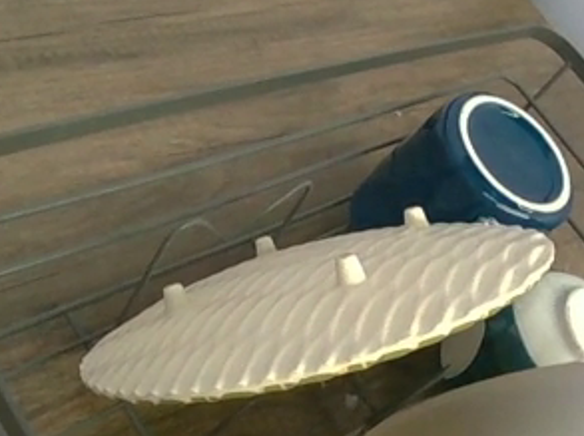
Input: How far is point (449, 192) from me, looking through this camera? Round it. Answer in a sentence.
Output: The distance between the camera and point (449, 192) comes out to 36 cm.
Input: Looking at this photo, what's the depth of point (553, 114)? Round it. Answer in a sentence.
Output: In this image, the depth of point (553, 114) is roughly 67 cm.
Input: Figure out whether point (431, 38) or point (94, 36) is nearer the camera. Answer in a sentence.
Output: From the camera's viewpoint, the closer of point (94, 36) and point (431, 38) is point (94, 36).
